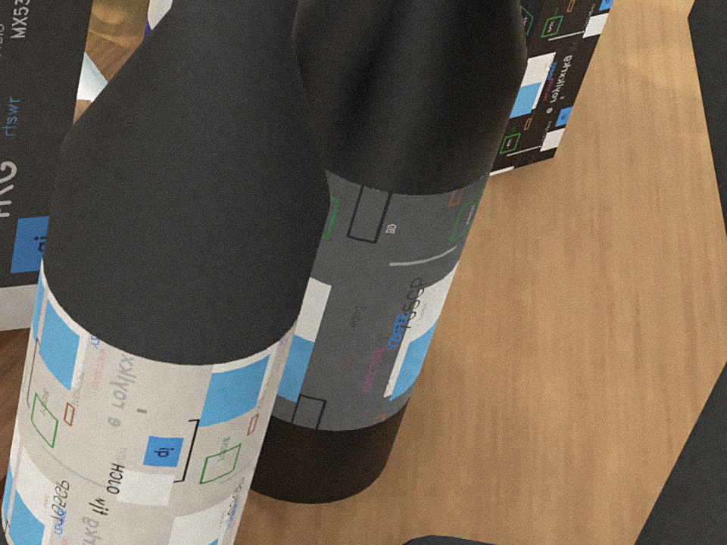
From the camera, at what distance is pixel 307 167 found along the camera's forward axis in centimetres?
50.0

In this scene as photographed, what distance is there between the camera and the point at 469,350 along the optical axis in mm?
772

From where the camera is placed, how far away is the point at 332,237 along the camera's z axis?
60.6 centimetres

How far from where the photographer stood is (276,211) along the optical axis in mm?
493

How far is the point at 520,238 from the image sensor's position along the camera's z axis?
835mm

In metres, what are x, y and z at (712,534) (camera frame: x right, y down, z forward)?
(0.092, 0.069, 0.491)

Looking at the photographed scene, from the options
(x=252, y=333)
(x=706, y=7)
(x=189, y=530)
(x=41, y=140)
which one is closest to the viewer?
(x=252, y=333)

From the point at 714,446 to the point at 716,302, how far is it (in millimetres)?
338

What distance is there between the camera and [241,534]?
2.198 feet

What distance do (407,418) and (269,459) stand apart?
0.259ft

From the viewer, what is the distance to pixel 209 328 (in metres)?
0.504

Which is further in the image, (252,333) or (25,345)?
(25,345)

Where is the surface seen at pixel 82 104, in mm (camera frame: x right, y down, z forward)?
(-116, -69, 772)

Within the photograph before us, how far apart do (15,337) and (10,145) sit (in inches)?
3.60

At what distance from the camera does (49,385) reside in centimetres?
53.7

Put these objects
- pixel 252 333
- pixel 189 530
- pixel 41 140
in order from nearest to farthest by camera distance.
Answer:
pixel 252 333
pixel 189 530
pixel 41 140

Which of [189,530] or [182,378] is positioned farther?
[189,530]

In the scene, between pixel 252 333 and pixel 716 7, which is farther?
pixel 716 7

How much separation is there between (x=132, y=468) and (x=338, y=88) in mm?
132

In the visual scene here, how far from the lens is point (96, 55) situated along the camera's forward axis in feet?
2.765

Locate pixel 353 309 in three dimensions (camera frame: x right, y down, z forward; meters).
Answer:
(-0.003, 0.012, 0.623)

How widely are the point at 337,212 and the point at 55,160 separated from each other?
114 mm

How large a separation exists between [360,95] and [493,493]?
0.675 ft
